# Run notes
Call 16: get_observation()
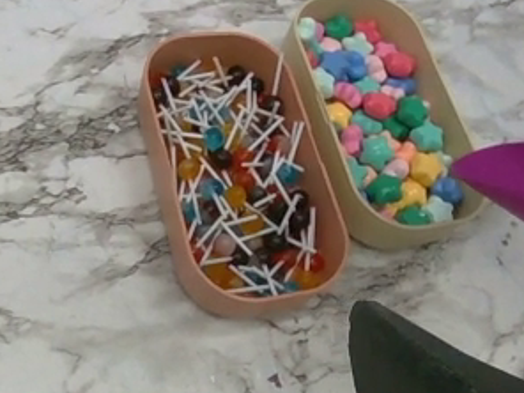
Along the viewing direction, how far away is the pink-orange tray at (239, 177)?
44.8 cm
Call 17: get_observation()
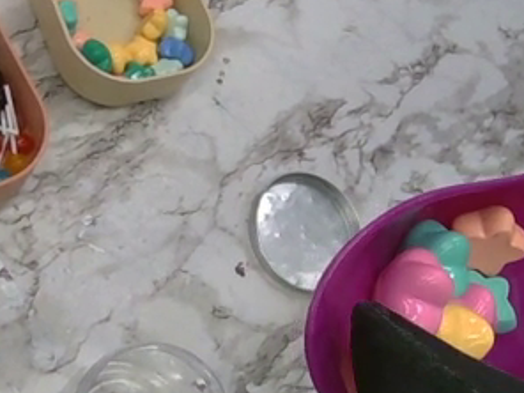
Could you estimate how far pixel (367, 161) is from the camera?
54.2 cm
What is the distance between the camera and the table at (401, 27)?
60.9 cm
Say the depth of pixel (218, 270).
45.2 cm
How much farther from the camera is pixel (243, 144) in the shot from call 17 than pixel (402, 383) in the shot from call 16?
37.5 cm
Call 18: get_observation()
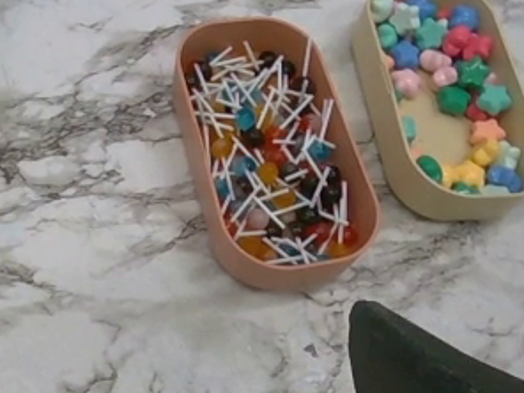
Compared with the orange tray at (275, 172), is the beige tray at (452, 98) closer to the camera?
no
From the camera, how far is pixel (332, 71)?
54.4 cm
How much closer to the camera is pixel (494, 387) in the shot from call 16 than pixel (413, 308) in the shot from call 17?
7.0 cm
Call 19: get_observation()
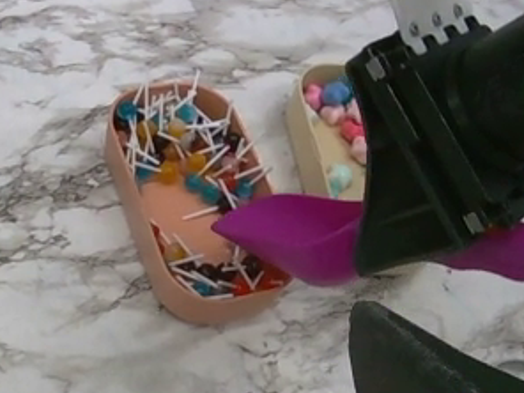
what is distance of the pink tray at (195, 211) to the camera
52.1 cm
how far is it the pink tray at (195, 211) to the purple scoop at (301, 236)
13.7 cm
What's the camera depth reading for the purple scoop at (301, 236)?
40.5 cm
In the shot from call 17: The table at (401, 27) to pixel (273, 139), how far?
17.8 cm
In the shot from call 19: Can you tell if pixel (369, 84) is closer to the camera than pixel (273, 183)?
yes
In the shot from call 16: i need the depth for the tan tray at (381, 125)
51.0 cm
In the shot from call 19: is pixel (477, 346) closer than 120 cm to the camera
yes
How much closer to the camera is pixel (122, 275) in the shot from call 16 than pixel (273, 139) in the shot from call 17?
8.8 cm
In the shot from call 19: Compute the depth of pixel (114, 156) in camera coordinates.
50.2 cm
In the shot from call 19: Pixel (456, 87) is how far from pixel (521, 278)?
9.4 cm
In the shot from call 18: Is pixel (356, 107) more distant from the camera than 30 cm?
yes
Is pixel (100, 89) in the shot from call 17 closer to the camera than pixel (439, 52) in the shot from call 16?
yes
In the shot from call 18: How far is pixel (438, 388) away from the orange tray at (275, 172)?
35.2 cm
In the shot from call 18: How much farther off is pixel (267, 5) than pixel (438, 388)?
46.0 cm
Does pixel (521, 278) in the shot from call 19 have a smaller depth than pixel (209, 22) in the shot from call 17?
yes
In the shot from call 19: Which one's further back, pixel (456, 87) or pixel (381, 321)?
pixel (456, 87)
